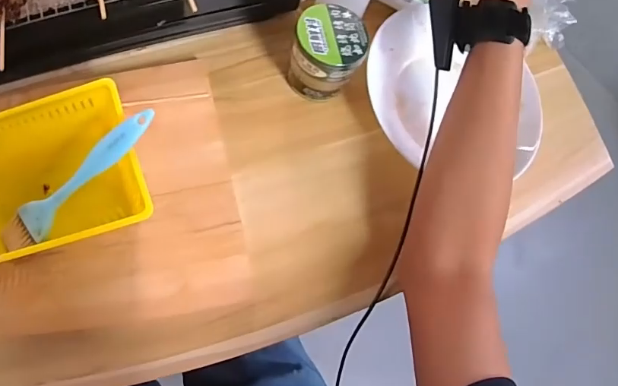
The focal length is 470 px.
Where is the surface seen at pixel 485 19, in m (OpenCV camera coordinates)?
(0.146, -0.130, 0.338)

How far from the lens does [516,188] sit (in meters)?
0.44

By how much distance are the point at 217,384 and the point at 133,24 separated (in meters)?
0.43

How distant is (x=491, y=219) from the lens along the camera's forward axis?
13.58 inches

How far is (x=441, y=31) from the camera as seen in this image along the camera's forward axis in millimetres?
369

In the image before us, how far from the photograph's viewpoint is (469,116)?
0.35 m

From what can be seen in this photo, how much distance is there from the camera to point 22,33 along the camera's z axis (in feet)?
1.26

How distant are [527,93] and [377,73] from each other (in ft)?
0.58

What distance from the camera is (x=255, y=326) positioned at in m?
0.37

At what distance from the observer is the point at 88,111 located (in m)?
0.34

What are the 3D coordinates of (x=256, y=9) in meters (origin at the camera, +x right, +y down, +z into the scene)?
(-0.052, -0.190, 0.457)

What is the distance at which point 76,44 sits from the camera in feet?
1.32

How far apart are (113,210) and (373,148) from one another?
24.3 centimetres

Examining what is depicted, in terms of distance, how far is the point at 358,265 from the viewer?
40.6 centimetres

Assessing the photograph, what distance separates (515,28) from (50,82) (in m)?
0.41

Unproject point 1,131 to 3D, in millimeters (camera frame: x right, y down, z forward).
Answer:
(-241, -41, 310)
